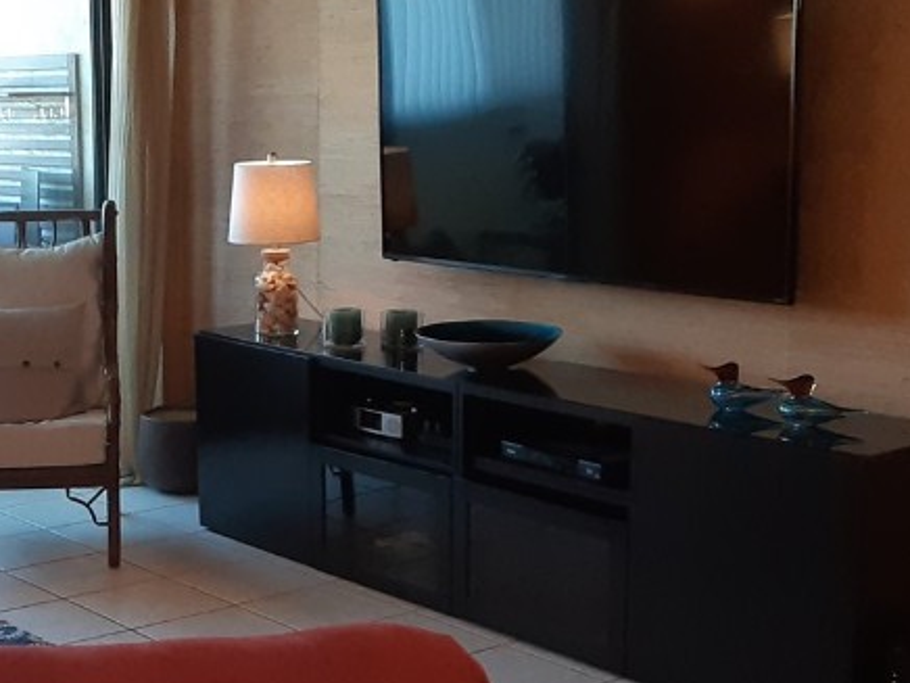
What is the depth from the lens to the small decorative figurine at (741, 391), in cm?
396.2
